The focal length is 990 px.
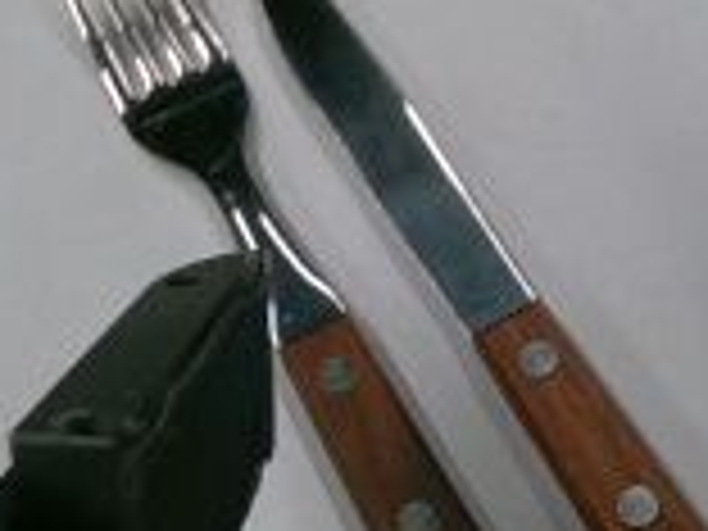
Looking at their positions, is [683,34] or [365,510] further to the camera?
[683,34]

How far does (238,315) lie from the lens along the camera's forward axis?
0.09m

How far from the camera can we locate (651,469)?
140 mm

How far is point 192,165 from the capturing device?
0.18 m

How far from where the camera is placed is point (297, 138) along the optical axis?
187 mm

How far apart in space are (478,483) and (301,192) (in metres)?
0.06

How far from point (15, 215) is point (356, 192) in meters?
0.06

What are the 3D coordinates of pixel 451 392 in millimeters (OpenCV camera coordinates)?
(16, 20, 159)

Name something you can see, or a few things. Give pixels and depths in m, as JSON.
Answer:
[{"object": "fork", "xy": [197, 120], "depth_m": 0.190}, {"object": "knife", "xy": [401, 165], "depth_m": 0.177}]

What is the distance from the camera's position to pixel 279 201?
18.1 centimetres

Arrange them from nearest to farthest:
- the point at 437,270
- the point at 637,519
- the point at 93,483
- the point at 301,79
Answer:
the point at 93,483 → the point at 637,519 → the point at 437,270 → the point at 301,79

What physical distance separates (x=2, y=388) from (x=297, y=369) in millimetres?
52

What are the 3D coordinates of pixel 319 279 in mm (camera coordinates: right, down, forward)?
(-5, 2, 169)

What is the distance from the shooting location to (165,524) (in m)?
0.07

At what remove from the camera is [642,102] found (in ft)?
0.59

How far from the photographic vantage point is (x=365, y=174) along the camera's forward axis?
0.18m

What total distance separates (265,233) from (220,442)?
0.09 m

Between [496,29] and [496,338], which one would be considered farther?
[496,29]
